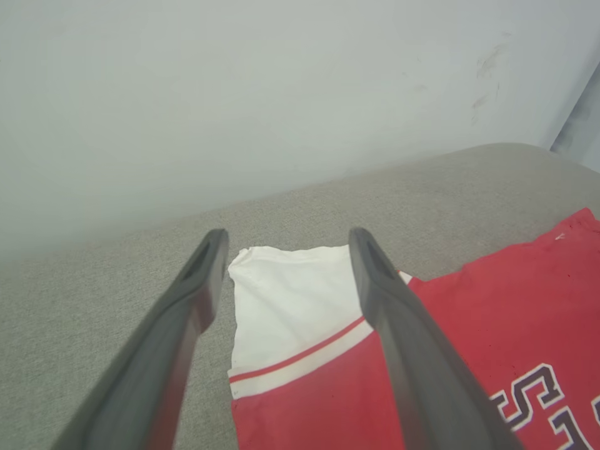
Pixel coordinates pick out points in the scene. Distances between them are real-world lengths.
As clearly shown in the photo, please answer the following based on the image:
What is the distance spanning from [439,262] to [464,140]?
594 millimetres

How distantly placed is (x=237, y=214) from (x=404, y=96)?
43.2 cm

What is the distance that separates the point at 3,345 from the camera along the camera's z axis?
228 millimetres

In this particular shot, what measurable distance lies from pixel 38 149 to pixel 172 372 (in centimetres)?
45.9

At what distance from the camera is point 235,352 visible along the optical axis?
22.4 centimetres

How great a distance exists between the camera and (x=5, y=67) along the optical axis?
31.8cm

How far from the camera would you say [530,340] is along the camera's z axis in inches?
9.28

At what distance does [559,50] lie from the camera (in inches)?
28.10

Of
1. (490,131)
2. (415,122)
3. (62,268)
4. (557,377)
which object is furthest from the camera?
(490,131)

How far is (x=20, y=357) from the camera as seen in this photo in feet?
0.723

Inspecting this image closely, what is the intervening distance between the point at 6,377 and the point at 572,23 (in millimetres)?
1142

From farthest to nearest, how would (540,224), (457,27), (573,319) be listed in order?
(457,27) > (540,224) > (573,319)

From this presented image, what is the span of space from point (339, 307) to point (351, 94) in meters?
0.420

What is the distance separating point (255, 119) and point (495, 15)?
0.523 m

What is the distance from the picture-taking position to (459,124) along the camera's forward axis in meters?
0.713

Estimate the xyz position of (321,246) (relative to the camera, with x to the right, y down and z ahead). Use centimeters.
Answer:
(2.2, 2.1, 30.7)

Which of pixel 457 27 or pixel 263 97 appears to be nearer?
pixel 263 97

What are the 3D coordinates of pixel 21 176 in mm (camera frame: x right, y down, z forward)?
(-367, -64, 388)

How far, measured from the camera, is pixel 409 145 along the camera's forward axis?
68.5 centimetres

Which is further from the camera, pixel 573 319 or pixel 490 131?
pixel 490 131

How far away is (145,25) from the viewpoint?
352 millimetres

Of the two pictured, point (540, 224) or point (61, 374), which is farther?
point (540, 224)

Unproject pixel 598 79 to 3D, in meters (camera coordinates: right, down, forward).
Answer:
(0.858, -0.419, 0.818)
